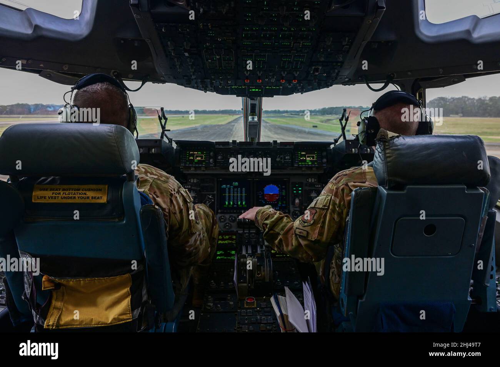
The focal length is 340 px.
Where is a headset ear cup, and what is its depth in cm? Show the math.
Pixel: (132, 120)
Edges: (131, 105), (133, 134)
Apparent size = sqrt((133 - 131)^2 + (134 - 105)^2) = 29 px
Actual size: about 9.0 cm
Depth = focal length * actual size / apparent size = 340 * 9.0 / 29 = 105.5 cm
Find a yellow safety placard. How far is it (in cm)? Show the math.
Pixel: (69, 193)
Edges: (33, 193), (106, 193)
Apparent size = 106 - 33 = 73 px
Actual size: about 16.2 cm
Depth = focal length * actual size / apparent size = 340 * 16.2 / 73 = 75.5 cm
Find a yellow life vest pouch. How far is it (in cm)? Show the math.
Pixel: (88, 301)
Edges: (49, 305), (131, 298)
Apparent size = sqrt((131 - 49)^2 + (305 - 298)^2) = 82 px
Actual size: about 18.9 cm
Depth = focal length * actual size / apparent size = 340 * 18.9 / 82 = 78.4 cm
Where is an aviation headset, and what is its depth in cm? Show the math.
Pixel: (92, 81)
Edges: (64, 94), (134, 108)
Apparent size = sqrt((134 - 64)^2 + (108 - 94)^2) = 71 px
Actual size: about 20.2 cm
Depth = focal length * actual size / apparent size = 340 * 20.2 / 71 = 96.7 cm
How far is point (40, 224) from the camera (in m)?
0.764
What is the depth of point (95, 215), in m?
0.765
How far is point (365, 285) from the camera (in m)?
0.870
